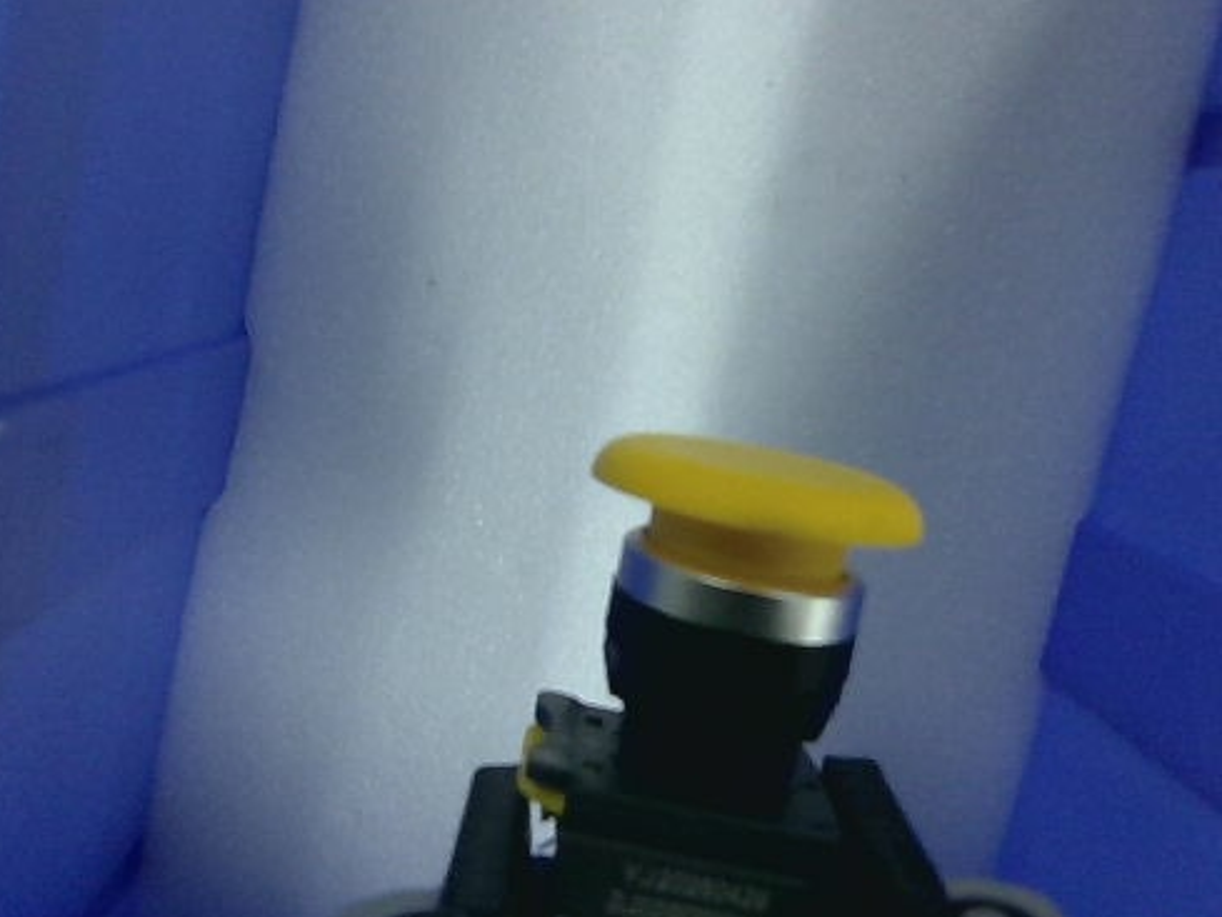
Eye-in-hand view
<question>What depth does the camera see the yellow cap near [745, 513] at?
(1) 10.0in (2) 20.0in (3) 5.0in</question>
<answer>(3)</answer>
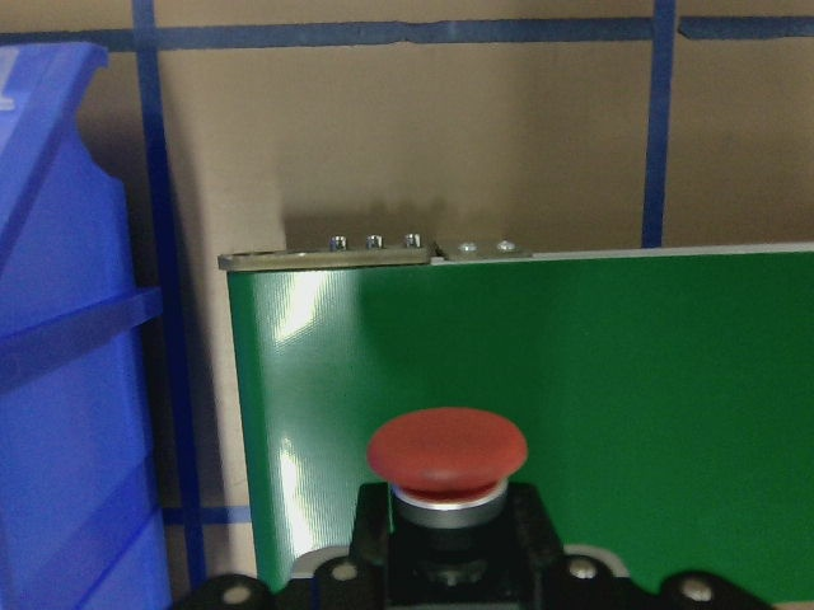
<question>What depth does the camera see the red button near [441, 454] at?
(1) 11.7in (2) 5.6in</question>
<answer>(2)</answer>
